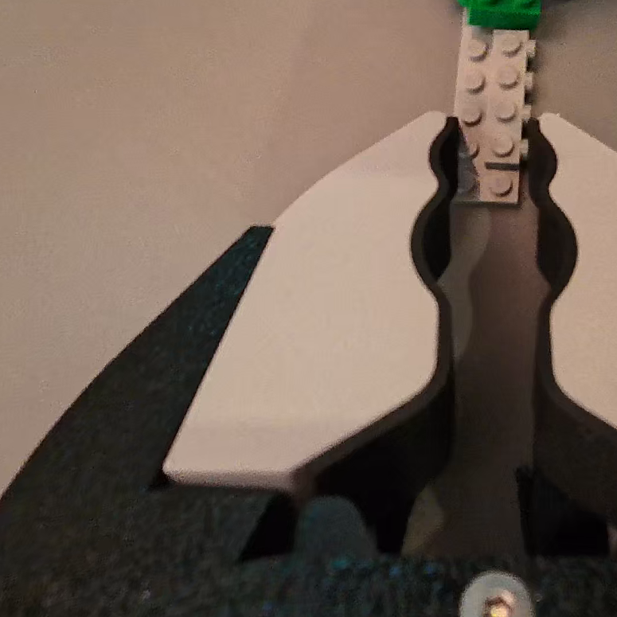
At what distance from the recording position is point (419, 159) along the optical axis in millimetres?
107

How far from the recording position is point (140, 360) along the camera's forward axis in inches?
3.38

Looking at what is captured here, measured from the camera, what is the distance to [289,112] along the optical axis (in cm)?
15.5

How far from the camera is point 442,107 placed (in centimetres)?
14.2

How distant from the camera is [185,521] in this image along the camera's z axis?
0.070 m

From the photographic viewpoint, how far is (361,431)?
7.2 cm
